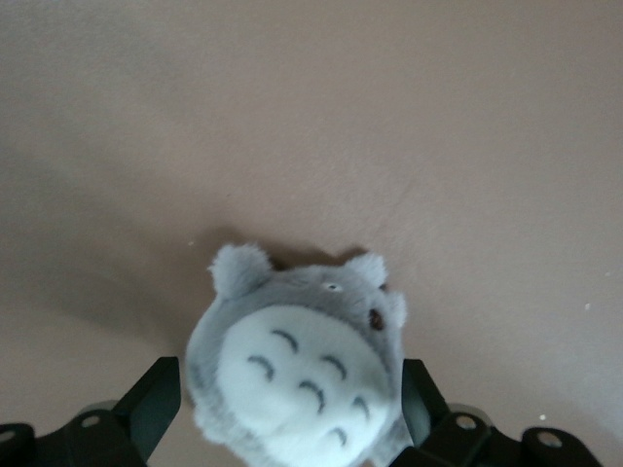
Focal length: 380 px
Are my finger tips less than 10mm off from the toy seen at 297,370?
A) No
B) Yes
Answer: A
